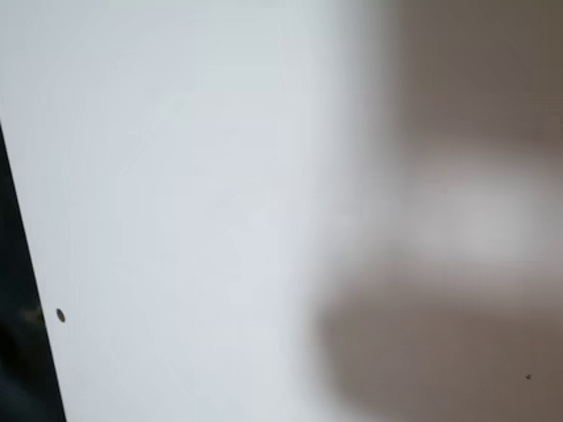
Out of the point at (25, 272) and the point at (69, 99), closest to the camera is the point at (69, 99).
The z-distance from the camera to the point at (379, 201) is 10.9 cm.
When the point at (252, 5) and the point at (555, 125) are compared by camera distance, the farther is the point at (252, 5).
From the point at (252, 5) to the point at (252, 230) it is 5.8 cm.
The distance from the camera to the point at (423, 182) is 10.2 cm.
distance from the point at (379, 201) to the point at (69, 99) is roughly 12.6 cm
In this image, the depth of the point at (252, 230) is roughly 13.5 cm.
